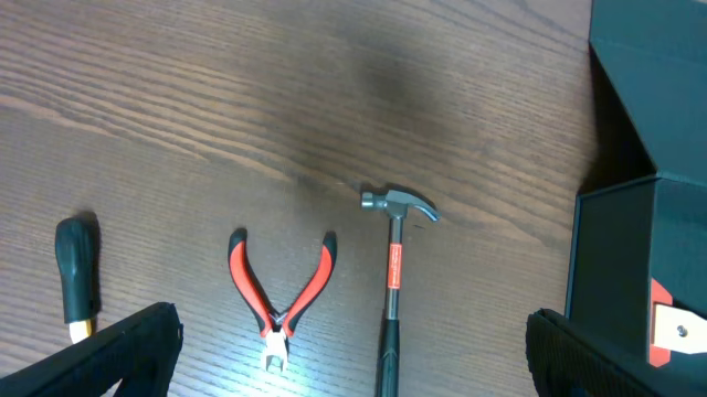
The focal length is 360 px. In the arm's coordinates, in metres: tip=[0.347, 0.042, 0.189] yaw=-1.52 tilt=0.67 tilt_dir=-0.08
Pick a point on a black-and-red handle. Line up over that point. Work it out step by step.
Black-and-red handle: at (391, 288)
Where the gripper would land: (328, 291)
Error right in the image ≈ 0.049 m
Error up in the image ≈ 0.004 m
Image right, in the arm's axes = (cos(yaw), sin(yaw)) = (cos(-1.52), sin(-1.52)) = (0.051, -0.999)
Image up, in the arm's axes = (-sin(yaw), cos(yaw)) = (0.999, 0.051)
Move = error right × image right + error up × image up = 0.049 × (0.051, -0.999) + 0.004 × (0.999, 0.051) = (0.006, -0.049) m
Goal = tip + move = (0.347, 0.042) + (0.006, -0.049) = (0.353, -0.007) m
Length of the move = √(0.006² + (-0.049)²) = 0.049 m
Lined up to begin with (within 0.02 m)? 0.049 ≥ 0.02, so no
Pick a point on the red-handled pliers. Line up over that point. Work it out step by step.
Red-handled pliers: at (263, 311)
Where the gripper would land: (328, 291)
Error right in the image ≈ -0.050 m
Error up in the image ≈ -0.014 m
Image right, in the arm's axes = (cos(yaw), sin(yaw)) = (cos(-1.52), sin(-1.52)) = (0.051, -0.999)
Image up, in the arm's axes = (-sin(yaw), cos(yaw)) = (0.999, 0.051)
Move = error right × image right + error up × image up = -0.050 × (0.051, -0.999) + (-0.014) × (0.999, 0.051) = (-0.017, 0.049) m
Goal = tip + move = (0.347, 0.042) + (-0.017, 0.049) = (0.330, 0.091) m
Length of the move = √((-0.017)² + 0.049²) = 0.052 m
Lined up to begin with (within 0.02 m)? 0.052 ≥ 0.02, so no
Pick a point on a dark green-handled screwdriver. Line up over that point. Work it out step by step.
Dark green-handled screwdriver: at (76, 275)
Where the gripper would land: (328, 291)
Error right in the image ≈ -0.186 m
Error up in the image ≈ 0.010 m
Image right, in the arm's axes = (cos(yaw), sin(yaw)) = (cos(-1.52), sin(-1.52)) = (0.051, -0.999)
Image up, in the arm's axes = (-sin(yaw), cos(yaw)) = (0.999, 0.051)
Move = error right × image right + error up × image up = -0.186 × (0.051, -0.999) + 0.010 × (0.999, 0.051) = (0.001, 0.186) m
Goal = tip + move = (0.347, 0.042) + (0.001, 0.186) = (0.348, 0.228) m
Length of the move = √(0.001² + 0.186²) = 0.186 m
Lined up to begin with (within 0.02 m)? 0.186 ≥ 0.02, so no
